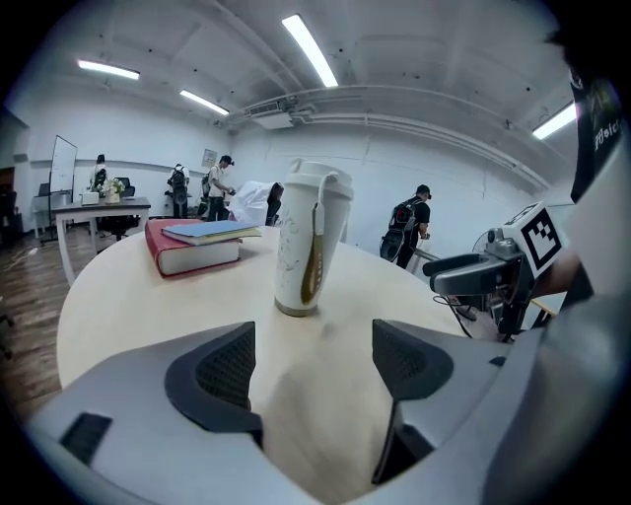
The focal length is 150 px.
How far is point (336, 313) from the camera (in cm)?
23.1
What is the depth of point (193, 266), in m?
0.232
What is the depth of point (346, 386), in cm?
11.4
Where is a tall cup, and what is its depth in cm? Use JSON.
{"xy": [308, 242], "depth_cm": 17.0}
